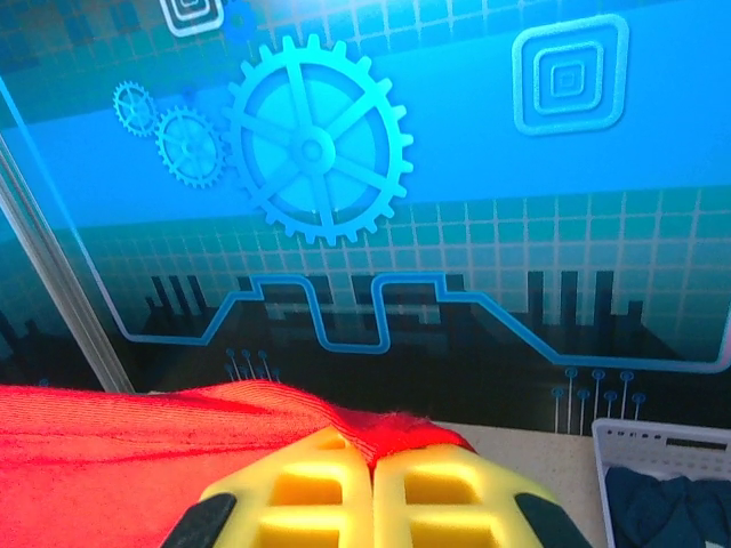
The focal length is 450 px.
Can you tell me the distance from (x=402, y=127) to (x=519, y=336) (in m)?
0.344

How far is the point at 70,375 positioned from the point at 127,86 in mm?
623

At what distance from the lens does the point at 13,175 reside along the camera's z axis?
0.811 metres

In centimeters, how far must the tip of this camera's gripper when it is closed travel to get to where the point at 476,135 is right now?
52.0

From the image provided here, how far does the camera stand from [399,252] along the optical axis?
0.659 meters

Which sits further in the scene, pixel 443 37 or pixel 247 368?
pixel 247 368

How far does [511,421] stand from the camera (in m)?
0.740

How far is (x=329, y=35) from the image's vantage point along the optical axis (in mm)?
546

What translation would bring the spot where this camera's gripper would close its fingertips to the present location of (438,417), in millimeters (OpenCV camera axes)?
(123, 209, 691)

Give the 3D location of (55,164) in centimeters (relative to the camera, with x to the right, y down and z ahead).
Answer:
(-55.0, -20.0, 78.0)

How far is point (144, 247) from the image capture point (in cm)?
81.3

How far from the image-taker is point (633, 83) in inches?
18.61

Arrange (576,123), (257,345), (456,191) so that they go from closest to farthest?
(576,123) < (456,191) < (257,345)

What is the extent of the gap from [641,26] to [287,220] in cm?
49.9

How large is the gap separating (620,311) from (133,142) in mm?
770

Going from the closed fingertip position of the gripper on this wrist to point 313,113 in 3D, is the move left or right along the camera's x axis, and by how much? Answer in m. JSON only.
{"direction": "left", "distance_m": 0.074}

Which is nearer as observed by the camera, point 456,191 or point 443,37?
point 443,37

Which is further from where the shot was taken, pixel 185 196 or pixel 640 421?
pixel 185 196

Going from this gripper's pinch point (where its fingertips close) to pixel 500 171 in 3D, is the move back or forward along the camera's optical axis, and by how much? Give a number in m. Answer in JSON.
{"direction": "forward", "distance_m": 0.467}

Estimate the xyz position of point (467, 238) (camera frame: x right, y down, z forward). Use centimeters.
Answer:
(13.8, -5.6, 61.6)

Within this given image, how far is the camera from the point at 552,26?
471 millimetres

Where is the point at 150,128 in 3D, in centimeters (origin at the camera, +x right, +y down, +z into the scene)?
(-33.6, -23.3, 68.8)

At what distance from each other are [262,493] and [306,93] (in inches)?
23.54

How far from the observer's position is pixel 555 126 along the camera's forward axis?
20.32 inches

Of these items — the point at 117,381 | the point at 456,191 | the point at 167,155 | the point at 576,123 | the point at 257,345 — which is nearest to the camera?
the point at 576,123

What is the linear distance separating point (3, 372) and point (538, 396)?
3.112ft

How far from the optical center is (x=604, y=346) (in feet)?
2.055
